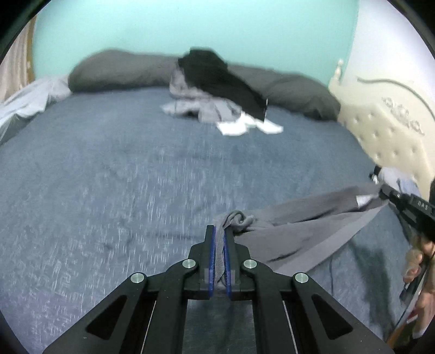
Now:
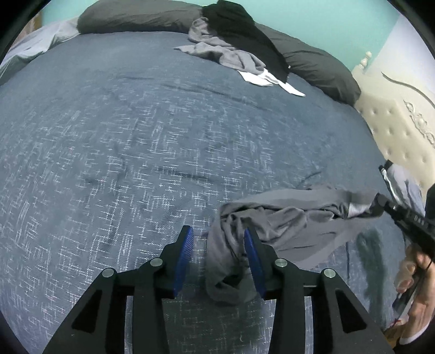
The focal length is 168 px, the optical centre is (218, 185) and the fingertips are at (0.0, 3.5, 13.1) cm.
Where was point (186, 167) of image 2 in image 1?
[175, 230]
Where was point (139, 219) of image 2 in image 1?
[146, 270]
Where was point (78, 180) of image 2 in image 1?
[98, 246]
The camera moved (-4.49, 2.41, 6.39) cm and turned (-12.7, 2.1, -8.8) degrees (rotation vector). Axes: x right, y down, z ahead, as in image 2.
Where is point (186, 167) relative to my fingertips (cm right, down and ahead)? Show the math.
Match in image 1: (175, 230)
Lens distortion: too large to triangulate
Depth by eye ≈ 19.2 cm
Right of the camera = (x - centre x) × depth / focal length = (186 - 218) × 19.2 / 168 = -3.7 cm
Down from the camera = (y - centre y) × depth / focal length = (167 - 185) × 19.2 / 168 = -2.1 cm
From the fingertips = (right, down, depth) - fingertips = (-3.7, -2.1, 19.2) - (0.0, 3.5, 13.1) = (-3.7, -5.6, 6.1) cm
Between the fingers? no
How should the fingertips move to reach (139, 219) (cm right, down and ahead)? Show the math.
Match in image 1: (146, 270)
Lens distortion: too large to triangulate
Depth by eye ≈ 14.8 cm
Right of the camera ≈ -7.7 cm
Down from the camera ≈ 3.2 cm
From the fingertips = (right, down, depth) - fingertips = (-7.7, 3.2, 14.8) - (0.0, 3.5, 13.1) = (-7.7, -0.3, 1.7) cm
Between the fingers? no
